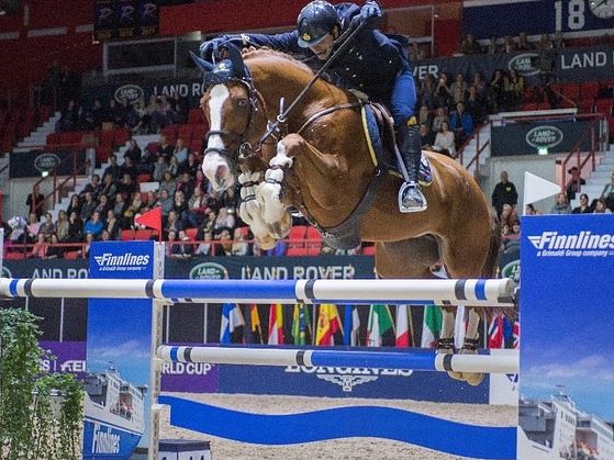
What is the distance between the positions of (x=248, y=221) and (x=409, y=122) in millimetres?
1184

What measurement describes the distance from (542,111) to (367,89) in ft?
33.8

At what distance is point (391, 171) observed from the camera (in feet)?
18.2

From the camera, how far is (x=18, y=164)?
20314mm

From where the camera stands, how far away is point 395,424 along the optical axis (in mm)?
6109

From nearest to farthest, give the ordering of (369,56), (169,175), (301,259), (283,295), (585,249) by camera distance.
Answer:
(585,249) → (283,295) → (369,56) → (301,259) → (169,175)

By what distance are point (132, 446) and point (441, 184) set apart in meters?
2.19

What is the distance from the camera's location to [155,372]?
5798 mm

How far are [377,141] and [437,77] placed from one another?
12541mm

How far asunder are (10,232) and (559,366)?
14.7m

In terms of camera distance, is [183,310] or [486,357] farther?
[183,310]

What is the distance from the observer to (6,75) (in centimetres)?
2544

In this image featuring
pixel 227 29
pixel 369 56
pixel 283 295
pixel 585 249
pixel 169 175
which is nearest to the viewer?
pixel 585 249

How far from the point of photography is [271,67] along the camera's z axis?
17.6 ft

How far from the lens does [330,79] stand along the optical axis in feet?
18.5

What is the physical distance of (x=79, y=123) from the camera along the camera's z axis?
20997 mm

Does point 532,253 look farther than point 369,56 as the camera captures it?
No

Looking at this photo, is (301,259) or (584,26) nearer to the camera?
(301,259)

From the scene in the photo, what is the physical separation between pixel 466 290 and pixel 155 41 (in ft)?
64.8

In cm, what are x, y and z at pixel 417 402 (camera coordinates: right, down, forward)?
(120, 186, 1195)

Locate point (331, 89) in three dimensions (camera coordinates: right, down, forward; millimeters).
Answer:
(120, -698, 5510)

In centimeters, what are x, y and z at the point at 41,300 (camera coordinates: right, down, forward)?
(-355, 94, 1492)

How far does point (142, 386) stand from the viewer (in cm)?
597
